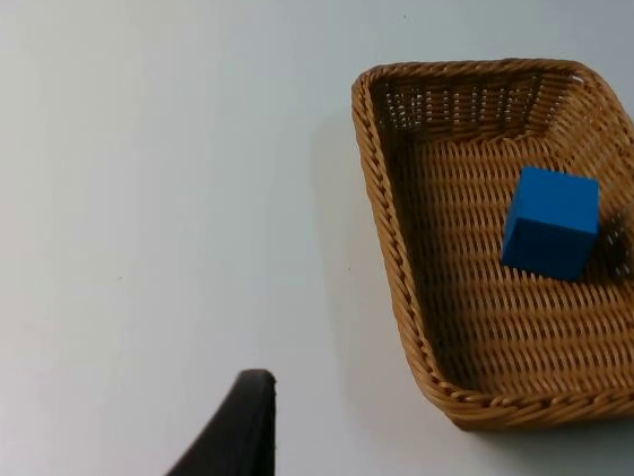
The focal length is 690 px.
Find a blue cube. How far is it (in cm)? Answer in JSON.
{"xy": [550, 222], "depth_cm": 44.0}
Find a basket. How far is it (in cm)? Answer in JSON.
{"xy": [379, 193], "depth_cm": 45.5}
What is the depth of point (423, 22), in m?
0.699
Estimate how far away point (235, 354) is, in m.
0.442
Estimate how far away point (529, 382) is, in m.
0.425
